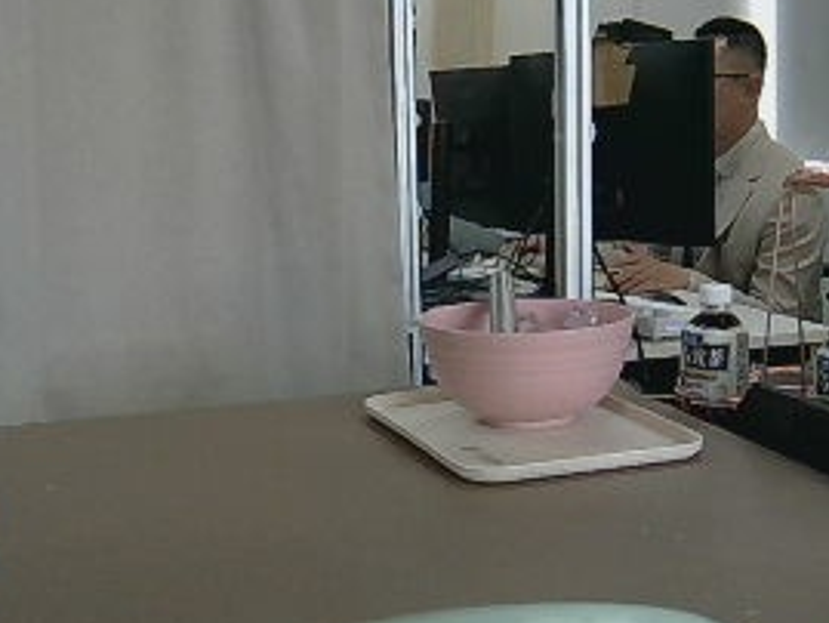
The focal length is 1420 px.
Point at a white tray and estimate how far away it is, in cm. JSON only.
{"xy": [617, 433], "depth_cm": 124.1}
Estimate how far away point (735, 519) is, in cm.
100.6
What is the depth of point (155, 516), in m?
1.058
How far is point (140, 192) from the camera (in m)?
1.942
